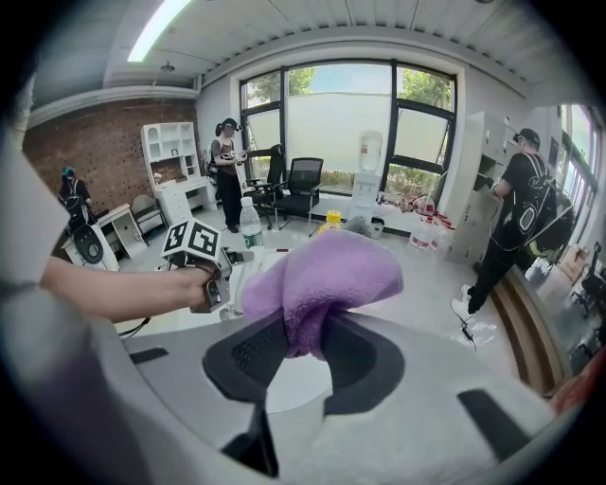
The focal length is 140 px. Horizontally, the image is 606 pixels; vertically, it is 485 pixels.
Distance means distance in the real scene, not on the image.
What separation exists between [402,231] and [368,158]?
119.0cm

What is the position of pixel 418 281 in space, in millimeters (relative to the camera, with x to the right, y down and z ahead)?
(1185, 459, 1208)

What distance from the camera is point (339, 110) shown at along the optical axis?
5.687 ft

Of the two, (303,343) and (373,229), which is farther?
(373,229)

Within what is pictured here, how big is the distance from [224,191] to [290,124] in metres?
1.606

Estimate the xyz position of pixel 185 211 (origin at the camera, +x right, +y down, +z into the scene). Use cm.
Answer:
(-225.7, -48.9, 221.3)

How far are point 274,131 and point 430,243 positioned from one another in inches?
119.08

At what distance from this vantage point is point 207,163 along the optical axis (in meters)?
1.546

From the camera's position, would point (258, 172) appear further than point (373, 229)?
Yes

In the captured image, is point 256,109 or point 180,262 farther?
point 256,109

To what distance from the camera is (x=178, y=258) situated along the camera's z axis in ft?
0.641

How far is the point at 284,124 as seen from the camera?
2068 millimetres

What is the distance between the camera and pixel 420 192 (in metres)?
1.808

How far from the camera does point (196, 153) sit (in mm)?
2379

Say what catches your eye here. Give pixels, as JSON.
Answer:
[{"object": "bunched purple cloth", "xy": [322, 276]}]

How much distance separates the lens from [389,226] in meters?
1.965

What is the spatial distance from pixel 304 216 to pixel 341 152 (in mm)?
1221

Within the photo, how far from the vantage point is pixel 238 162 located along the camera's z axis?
1630 millimetres
